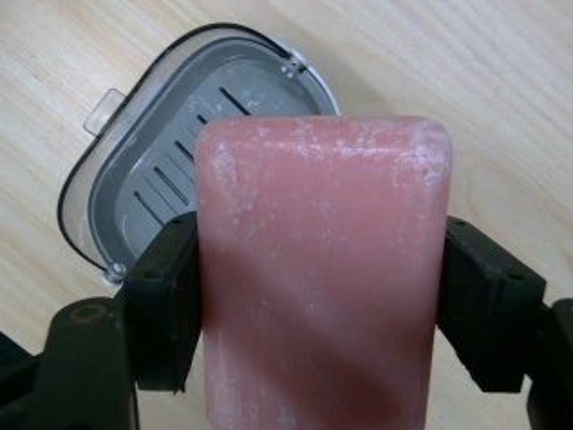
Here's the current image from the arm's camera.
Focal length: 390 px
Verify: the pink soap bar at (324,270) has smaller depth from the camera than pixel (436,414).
yes

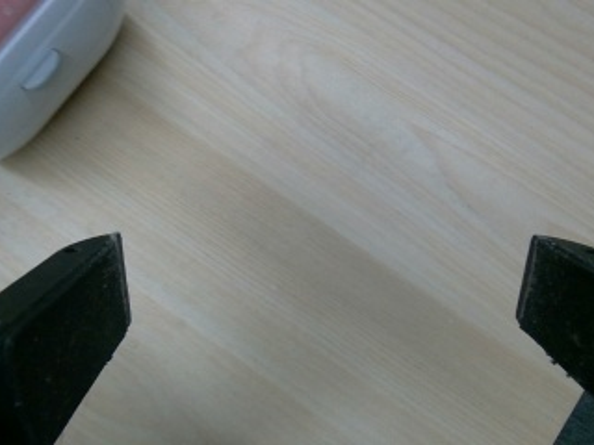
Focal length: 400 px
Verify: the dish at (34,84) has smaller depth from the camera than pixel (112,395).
yes

